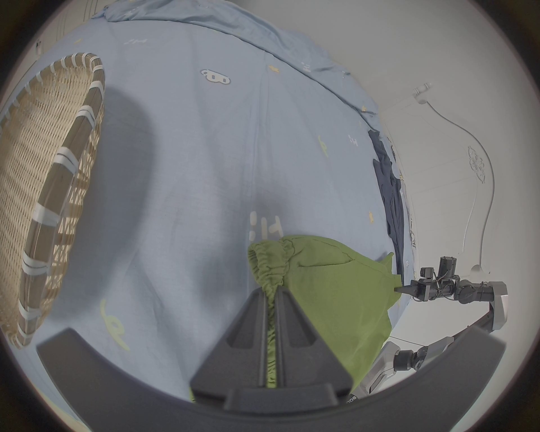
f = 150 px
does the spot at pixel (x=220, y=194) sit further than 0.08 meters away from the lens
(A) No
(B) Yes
(B) Yes
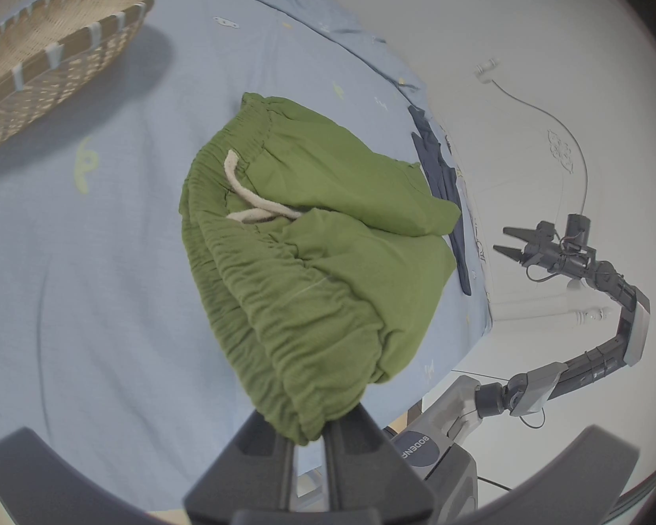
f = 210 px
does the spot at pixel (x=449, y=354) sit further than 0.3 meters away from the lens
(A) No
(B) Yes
(B) Yes
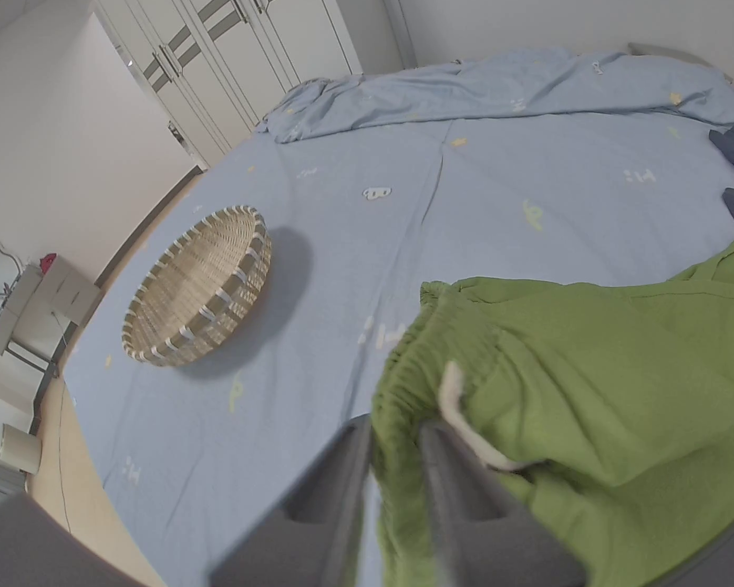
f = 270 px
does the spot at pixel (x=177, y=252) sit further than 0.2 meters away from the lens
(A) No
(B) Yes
(B) Yes
